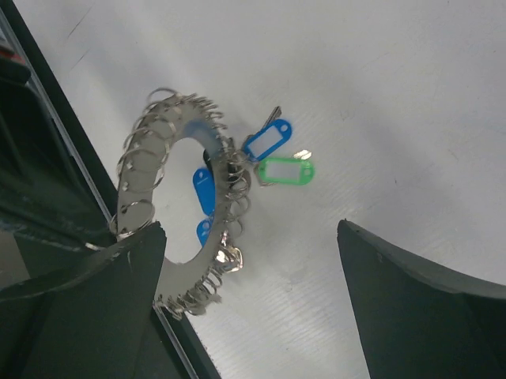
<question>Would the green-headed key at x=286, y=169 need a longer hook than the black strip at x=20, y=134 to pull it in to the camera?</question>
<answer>yes</answer>
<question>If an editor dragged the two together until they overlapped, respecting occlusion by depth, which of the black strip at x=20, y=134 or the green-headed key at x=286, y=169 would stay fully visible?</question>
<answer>the black strip</answer>
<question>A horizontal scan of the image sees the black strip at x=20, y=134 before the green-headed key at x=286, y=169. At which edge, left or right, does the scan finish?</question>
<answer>right</answer>
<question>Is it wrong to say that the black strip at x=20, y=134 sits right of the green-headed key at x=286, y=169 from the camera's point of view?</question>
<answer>yes</answer>
